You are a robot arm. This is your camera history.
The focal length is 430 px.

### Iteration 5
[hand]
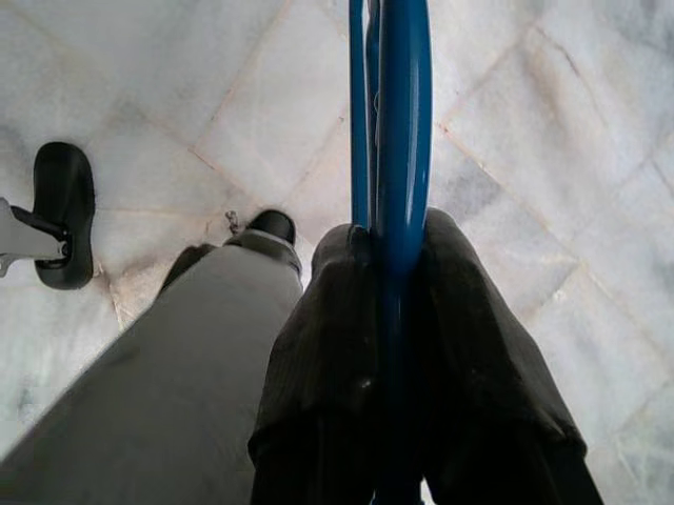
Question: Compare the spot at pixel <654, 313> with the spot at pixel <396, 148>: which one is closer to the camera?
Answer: the spot at pixel <396, 148>

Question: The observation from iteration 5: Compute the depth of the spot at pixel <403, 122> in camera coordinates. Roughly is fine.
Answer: 7 cm


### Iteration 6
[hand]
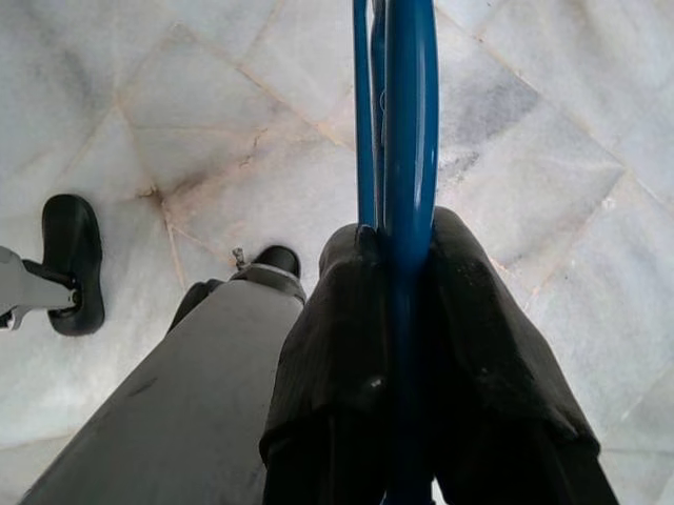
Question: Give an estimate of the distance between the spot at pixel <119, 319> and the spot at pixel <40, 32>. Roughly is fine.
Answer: 42 cm


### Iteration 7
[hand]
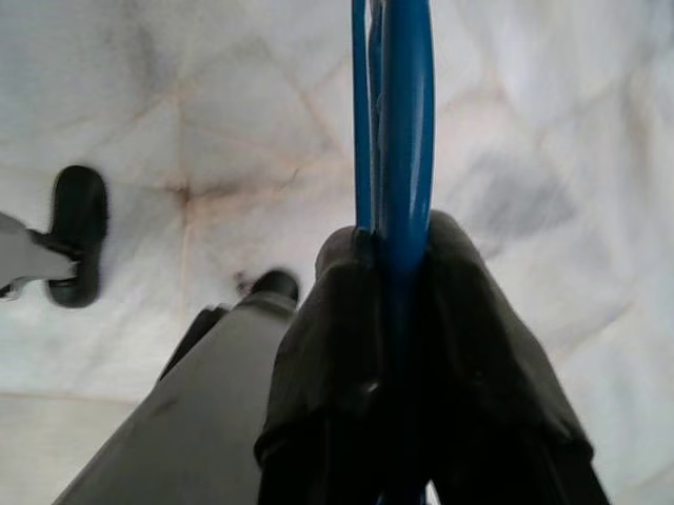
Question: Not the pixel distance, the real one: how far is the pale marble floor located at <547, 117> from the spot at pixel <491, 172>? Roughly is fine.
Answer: 12 cm

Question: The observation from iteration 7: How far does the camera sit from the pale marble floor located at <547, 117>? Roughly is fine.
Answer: 65 cm


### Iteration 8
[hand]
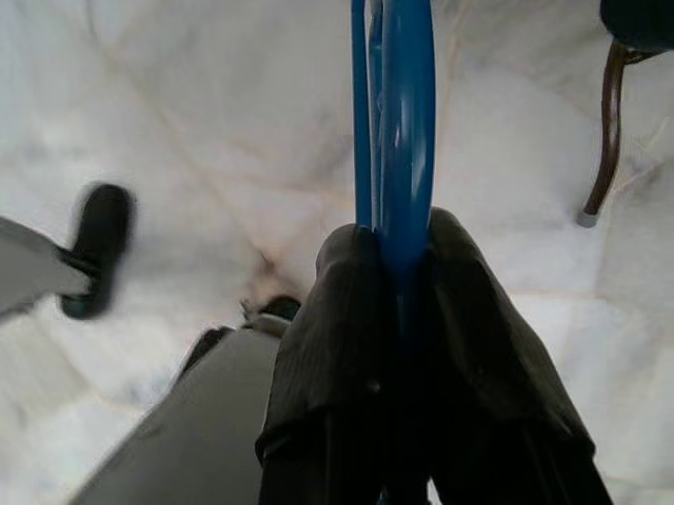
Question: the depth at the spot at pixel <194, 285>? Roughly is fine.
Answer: 63 cm

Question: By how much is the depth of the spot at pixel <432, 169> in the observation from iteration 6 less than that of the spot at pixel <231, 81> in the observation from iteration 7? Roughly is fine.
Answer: 53 cm

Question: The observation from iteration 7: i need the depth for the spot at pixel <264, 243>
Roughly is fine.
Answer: 61 cm


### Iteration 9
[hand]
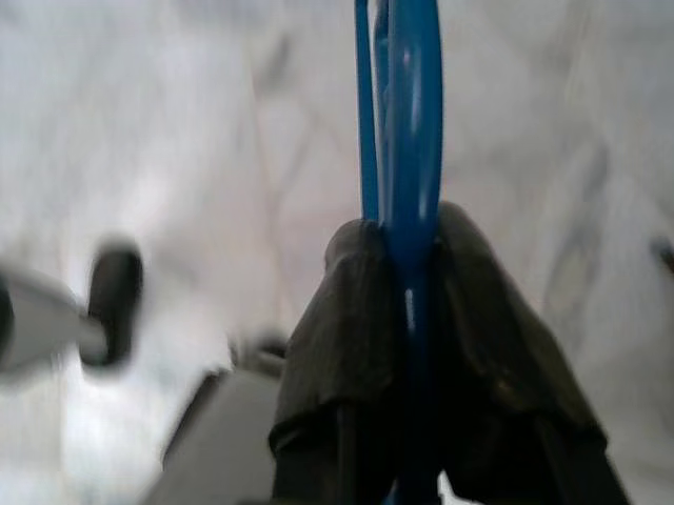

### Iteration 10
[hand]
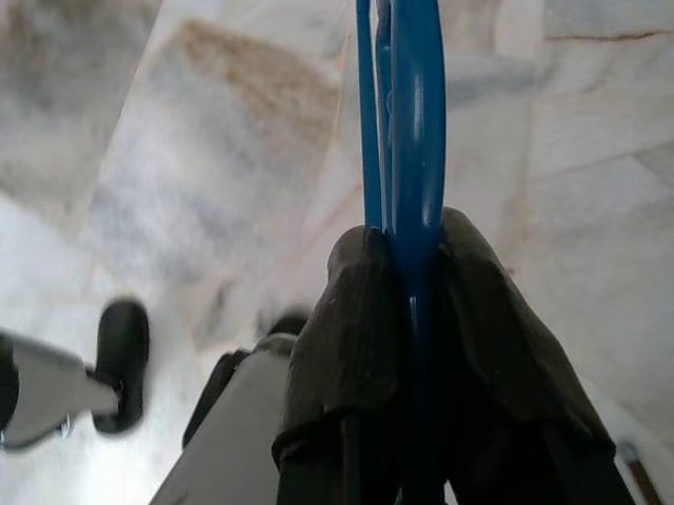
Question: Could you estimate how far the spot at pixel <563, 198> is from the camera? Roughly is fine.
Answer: 68 cm

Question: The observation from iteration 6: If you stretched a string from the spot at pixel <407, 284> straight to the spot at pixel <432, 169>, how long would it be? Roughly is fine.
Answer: 2 cm

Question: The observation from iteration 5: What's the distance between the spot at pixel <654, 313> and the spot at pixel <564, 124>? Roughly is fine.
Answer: 36 cm

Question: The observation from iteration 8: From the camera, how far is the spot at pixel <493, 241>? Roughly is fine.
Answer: 65 cm

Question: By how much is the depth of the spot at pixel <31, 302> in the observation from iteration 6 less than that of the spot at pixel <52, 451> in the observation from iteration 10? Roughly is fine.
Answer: 8 cm

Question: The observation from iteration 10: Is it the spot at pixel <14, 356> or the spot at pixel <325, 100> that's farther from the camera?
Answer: the spot at pixel <325, 100>

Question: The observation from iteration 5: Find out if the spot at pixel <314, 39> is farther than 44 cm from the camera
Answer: yes

